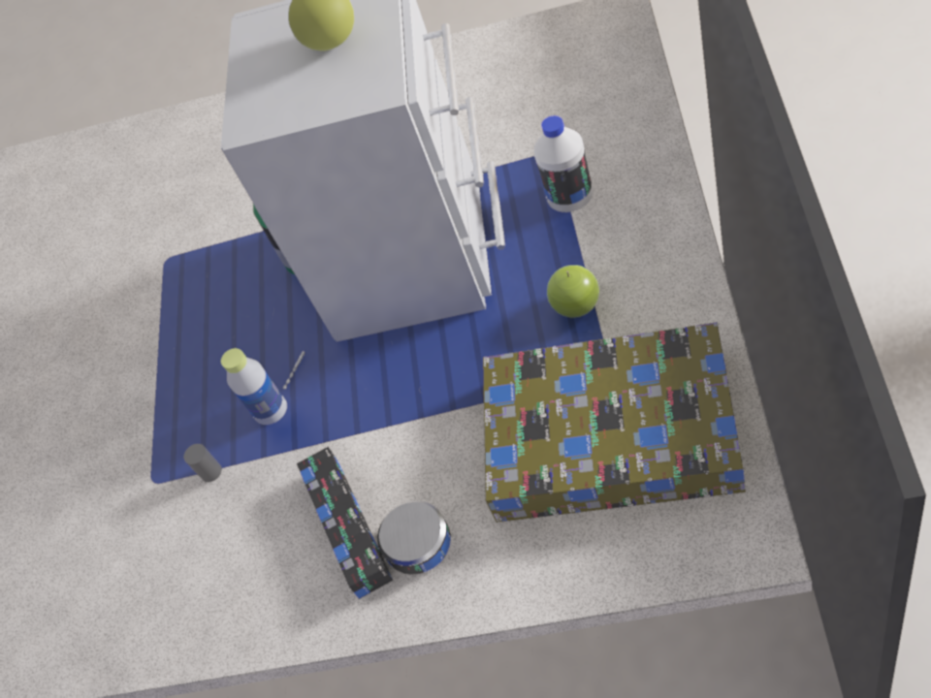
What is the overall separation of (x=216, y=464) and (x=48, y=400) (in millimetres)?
343

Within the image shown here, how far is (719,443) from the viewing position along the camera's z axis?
124.9cm

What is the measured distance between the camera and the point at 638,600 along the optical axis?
1227 millimetres

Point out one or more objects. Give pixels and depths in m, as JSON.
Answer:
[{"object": "bottle", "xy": [562, 166], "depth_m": 1.511}, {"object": "box", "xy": [609, 425], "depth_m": 1.299}]

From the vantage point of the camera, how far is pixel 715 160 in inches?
84.78

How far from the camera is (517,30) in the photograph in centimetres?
185.1

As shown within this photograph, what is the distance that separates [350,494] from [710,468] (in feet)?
1.437

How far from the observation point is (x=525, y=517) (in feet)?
4.313

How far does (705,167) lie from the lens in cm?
264.6

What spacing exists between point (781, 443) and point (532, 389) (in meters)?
0.843

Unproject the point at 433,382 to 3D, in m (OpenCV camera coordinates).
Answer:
(-0.044, 0.045, 1.471)

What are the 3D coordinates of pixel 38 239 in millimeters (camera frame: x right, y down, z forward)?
(-720, -184, 1850)

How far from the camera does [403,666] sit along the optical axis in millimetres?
2108

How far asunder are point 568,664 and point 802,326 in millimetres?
882

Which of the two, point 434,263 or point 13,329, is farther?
point 13,329

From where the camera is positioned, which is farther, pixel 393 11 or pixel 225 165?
pixel 225 165

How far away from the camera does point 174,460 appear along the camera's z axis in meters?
1.506

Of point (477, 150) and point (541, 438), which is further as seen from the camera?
point (477, 150)
